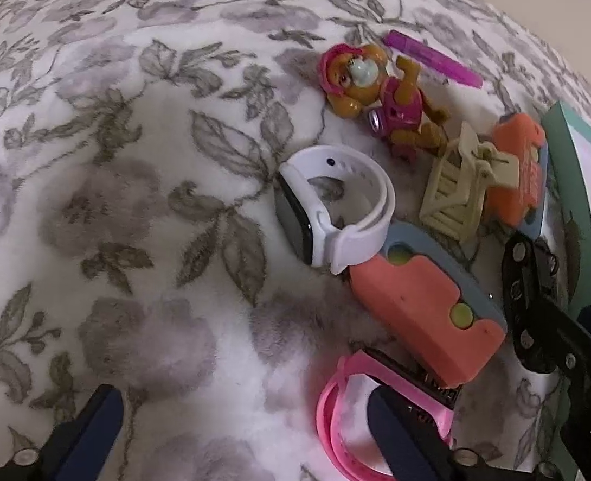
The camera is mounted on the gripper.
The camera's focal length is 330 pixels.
Question: Distance of the spot at column 445, row 330 from the lens in cm?
Answer: 11.5 centimeters.

Question: Find the real distance, not the image one, between the spot at column 66, row 65 and the spot at column 124, row 64. Use cm.
Answer: 5.6 centimeters.

Question: Does the spot at column 496, row 105 fall at a range of less than 9 centimeters from the camera? (yes/no)
Answer: No.

Question: How far does the spot at column 80, row 124 lie from the point of view of this shot in cm?
Answer: 16.4 centimeters.

